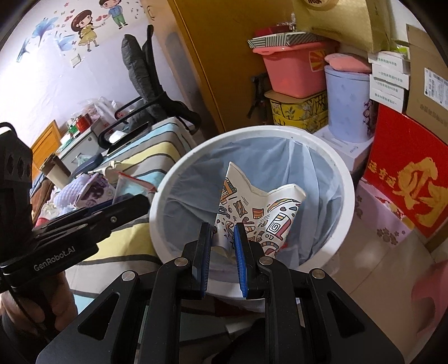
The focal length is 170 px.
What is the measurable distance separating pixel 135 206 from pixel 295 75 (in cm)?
60.9

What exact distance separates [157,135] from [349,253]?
2.515ft

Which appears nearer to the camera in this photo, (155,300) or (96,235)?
(155,300)

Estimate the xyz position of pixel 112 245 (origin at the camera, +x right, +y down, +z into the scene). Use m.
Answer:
(-0.146, 0.082, 0.191)

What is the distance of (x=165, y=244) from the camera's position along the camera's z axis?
16.8cm

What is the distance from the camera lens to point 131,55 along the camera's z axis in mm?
405

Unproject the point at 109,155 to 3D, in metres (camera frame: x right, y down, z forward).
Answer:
(-0.328, -0.091, 0.435)

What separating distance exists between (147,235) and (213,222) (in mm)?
141

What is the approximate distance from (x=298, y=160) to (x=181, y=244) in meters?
0.201

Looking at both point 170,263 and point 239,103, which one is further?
point 239,103

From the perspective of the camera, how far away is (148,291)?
0.063m

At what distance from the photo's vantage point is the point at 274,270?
70mm

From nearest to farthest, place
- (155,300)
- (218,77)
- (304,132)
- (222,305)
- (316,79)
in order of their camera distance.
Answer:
1. (155,300)
2. (304,132)
3. (222,305)
4. (316,79)
5. (218,77)

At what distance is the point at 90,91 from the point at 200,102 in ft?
3.272

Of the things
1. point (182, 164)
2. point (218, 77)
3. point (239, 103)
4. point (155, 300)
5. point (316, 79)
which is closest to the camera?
point (155, 300)

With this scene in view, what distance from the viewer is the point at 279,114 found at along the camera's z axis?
2.061 feet

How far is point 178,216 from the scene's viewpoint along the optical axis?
23.6cm

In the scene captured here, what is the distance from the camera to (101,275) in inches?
6.33

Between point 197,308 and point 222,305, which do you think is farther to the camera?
point 222,305

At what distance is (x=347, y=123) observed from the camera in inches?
17.27

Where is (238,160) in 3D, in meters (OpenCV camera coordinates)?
(0.033, -0.042, 0.291)

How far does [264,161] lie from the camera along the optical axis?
278mm

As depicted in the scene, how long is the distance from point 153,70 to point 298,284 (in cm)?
68.3
